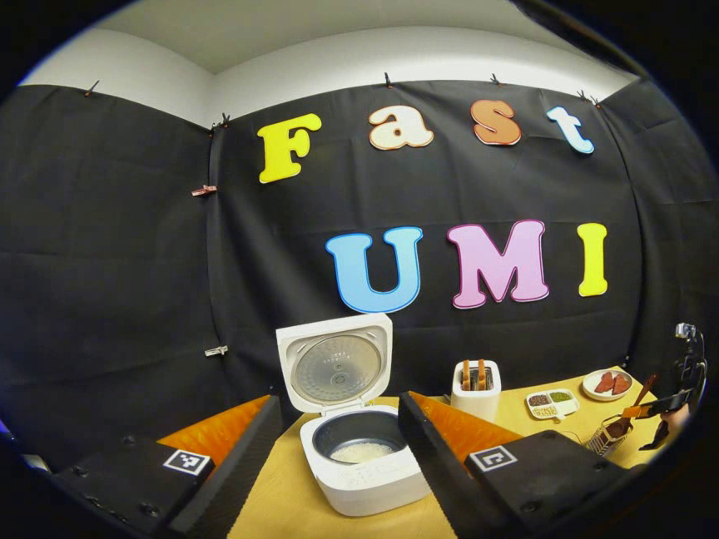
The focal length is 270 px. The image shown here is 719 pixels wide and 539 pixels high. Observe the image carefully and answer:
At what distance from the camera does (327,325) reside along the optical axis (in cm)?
48.3

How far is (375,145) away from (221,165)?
2.199 ft

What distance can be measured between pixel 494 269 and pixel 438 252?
7.82 inches

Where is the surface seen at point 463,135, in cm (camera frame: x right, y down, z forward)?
(38.9, -54.4, 79.4)

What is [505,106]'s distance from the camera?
0.75 m

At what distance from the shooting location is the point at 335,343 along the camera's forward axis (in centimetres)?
49.4

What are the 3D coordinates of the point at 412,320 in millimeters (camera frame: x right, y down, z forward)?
(174, 187, 839)

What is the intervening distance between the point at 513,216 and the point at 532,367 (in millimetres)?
591

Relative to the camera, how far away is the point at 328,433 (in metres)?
0.47

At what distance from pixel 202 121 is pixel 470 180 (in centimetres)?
130.5

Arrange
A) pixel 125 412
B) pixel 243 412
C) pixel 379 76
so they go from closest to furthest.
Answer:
pixel 243 412 < pixel 125 412 < pixel 379 76

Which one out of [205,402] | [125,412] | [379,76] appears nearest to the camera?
[125,412]

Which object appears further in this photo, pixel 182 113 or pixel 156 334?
pixel 182 113

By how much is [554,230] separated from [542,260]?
13.2 cm

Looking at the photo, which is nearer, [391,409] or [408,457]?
[408,457]

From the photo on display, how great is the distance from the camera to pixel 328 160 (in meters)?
0.90

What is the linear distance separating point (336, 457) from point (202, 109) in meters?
1.77

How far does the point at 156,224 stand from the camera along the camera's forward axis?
71.5 centimetres

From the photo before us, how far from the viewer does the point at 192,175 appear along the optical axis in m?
0.89

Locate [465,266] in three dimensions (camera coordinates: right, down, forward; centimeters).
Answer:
(34.1, -1.2, 80.6)

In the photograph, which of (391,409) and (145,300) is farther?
(145,300)

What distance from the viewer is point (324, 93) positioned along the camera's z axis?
893 mm

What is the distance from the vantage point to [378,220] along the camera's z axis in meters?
0.86
